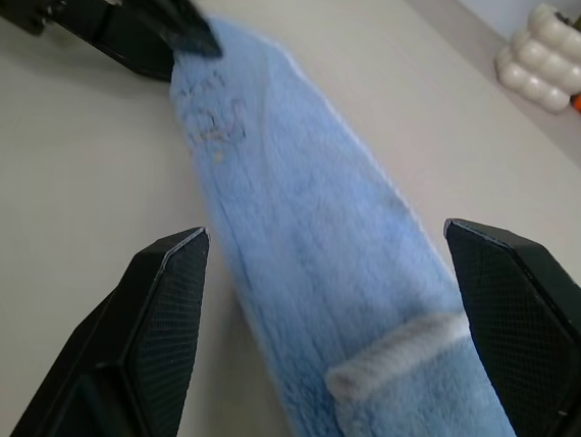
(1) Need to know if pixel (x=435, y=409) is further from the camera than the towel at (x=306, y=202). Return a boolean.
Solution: false
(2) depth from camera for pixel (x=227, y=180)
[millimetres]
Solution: 176 millimetres, roughly.
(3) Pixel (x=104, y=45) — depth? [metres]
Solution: I'd say 0.197 metres.
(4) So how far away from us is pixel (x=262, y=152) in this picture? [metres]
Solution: Roughly 0.189 metres from the viewpoint.
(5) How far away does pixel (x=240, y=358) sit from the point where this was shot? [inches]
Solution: 5.1 inches.
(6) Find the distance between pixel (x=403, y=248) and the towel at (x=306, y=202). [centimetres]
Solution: I'd say 4.6 centimetres.
